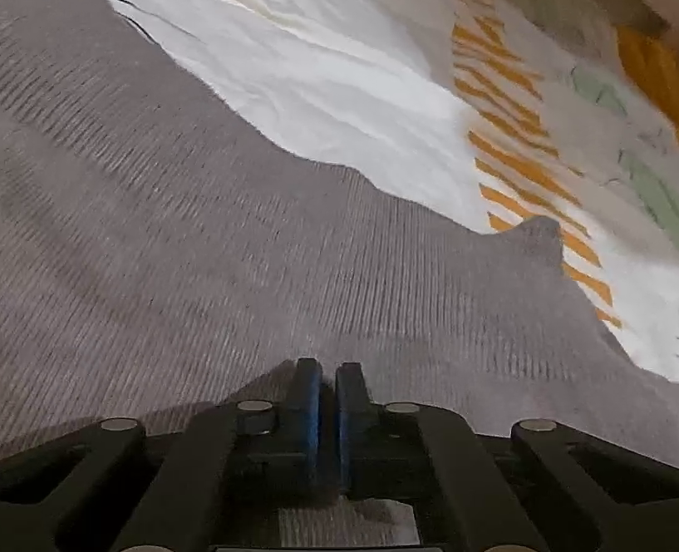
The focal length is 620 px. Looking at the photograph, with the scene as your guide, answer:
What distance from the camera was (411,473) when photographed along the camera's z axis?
9.8cm

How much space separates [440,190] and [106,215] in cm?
20.3

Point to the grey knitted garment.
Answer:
[18,215]

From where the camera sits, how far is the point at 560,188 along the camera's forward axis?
40.2 cm

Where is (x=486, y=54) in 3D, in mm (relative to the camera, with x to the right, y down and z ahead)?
(137, -202, 533)

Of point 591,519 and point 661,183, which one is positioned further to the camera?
point 661,183

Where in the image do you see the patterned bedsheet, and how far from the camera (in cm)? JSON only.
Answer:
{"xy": [301, 32], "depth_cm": 34.4}

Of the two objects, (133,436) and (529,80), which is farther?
(529,80)

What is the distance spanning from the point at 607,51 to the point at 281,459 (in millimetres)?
1019

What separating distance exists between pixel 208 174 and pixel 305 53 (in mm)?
193

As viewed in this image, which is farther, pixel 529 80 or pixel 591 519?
pixel 529 80

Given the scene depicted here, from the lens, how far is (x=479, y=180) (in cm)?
34.2

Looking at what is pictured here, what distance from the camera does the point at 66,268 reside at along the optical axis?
0.119 metres

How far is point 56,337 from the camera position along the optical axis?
0.358 ft

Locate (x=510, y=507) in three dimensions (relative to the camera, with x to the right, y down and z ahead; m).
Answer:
(0.022, 0.029, 0.072)

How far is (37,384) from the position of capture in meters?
0.101

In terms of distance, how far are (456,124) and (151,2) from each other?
20.2 centimetres

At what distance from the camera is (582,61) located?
79.0cm

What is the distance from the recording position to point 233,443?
3.62 inches
